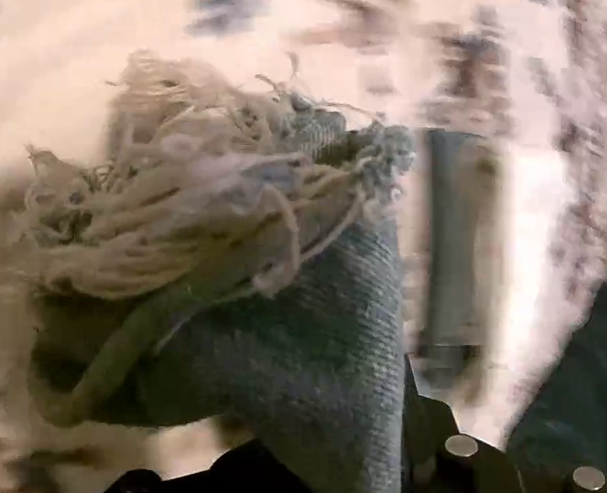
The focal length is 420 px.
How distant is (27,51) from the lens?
0.215 meters

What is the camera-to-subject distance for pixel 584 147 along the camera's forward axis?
896 millimetres

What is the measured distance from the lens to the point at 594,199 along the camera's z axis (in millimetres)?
1002

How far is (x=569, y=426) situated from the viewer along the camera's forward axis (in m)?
0.717

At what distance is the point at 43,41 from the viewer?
0.219 metres

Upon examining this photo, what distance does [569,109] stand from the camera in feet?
2.631

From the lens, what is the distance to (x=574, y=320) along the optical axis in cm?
99.6

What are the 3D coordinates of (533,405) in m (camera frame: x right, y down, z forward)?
(0.481, 0.341, 0.742)

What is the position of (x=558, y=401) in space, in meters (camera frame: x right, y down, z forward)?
(0.557, 0.347, 0.751)

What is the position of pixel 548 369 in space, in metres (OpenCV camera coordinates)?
(0.576, 0.295, 0.837)

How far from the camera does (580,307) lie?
101.8 cm

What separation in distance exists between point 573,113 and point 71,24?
1016 millimetres

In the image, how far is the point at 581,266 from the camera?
0.971 m
